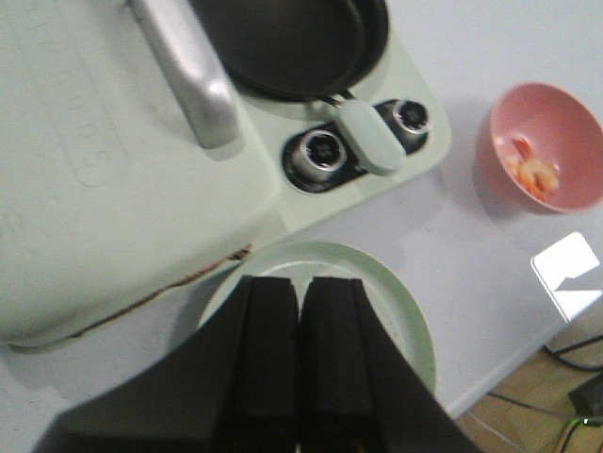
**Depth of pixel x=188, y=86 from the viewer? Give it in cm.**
around 23.2 cm

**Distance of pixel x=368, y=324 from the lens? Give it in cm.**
around 9.5 cm

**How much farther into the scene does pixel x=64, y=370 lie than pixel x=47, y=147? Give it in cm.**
around 6.3 cm

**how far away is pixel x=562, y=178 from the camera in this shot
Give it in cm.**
around 47.0 cm

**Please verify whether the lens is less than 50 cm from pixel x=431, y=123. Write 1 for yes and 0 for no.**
1

